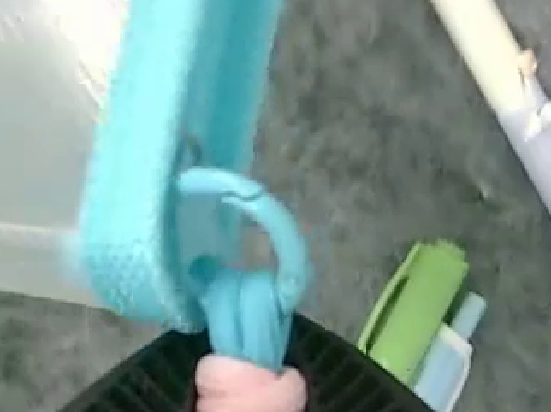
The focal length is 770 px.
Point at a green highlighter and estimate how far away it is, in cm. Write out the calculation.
Position in the image: (413, 305)
Edges: (385, 290), (442, 320)
Size in the image = sqrt((442 - 385)^2 + (320 - 290)^2) = 64 px
Actual size: about 1.6 cm
Depth = focal length * actual size / size in the image = 770 * 1.6 / 64 = 19.2 cm
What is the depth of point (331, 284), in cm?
19.6
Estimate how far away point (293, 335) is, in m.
0.123
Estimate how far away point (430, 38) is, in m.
0.191
